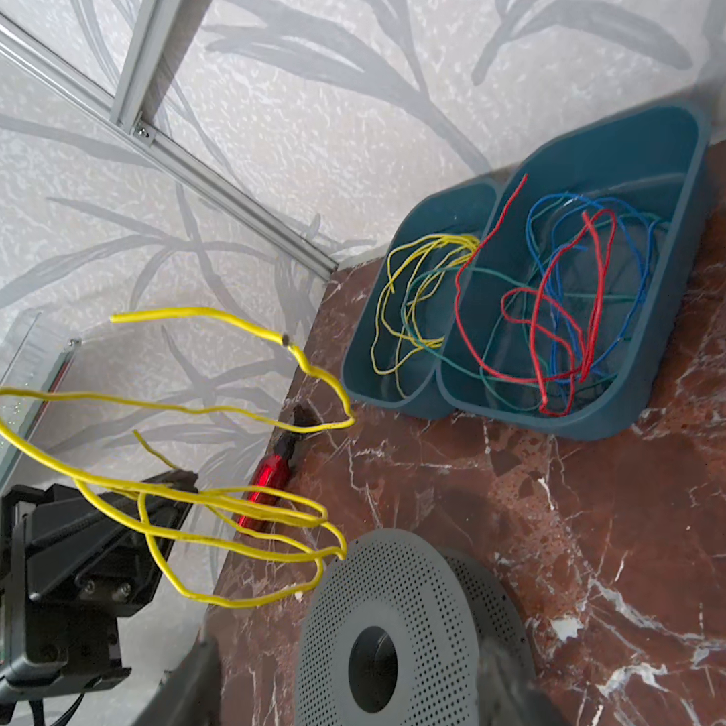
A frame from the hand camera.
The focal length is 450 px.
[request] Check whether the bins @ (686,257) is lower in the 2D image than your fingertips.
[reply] No
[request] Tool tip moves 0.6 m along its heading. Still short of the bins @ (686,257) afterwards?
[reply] No
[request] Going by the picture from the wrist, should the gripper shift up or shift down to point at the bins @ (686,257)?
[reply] up
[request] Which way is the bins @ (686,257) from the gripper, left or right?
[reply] right
